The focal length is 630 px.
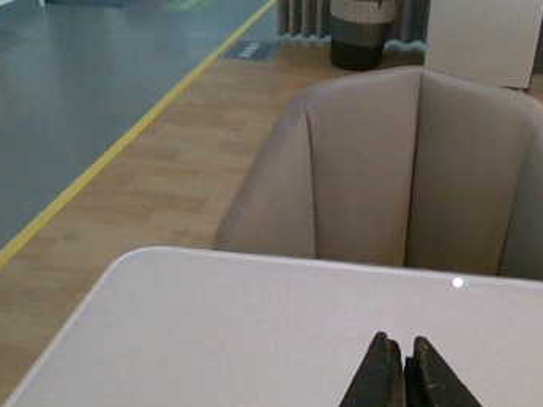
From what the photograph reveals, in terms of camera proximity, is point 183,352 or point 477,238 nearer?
point 183,352

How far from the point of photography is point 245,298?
708 mm

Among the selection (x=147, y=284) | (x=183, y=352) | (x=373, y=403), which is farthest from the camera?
(x=147, y=284)

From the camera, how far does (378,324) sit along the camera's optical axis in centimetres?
66.5

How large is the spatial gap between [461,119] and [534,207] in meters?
0.139

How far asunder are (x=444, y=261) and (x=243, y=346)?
1.018 ft

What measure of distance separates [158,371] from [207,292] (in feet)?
0.457

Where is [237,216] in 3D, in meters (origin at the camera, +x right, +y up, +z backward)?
(-0.041, -0.017, -0.811)

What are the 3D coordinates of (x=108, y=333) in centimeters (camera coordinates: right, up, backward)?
(-16.2, -13.1, -64.9)

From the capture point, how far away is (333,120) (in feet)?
2.537

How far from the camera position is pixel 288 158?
2.573 ft

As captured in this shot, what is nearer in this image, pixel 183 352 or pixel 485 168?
pixel 183 352

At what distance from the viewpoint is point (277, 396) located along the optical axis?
0.558 meters

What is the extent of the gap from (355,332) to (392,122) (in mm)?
267

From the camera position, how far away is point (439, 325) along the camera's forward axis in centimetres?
65.8

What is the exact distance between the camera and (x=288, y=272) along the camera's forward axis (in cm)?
76.3

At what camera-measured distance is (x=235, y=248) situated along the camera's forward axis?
0.816 meters

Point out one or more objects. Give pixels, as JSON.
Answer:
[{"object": "woven basket", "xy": [360, 21]}]
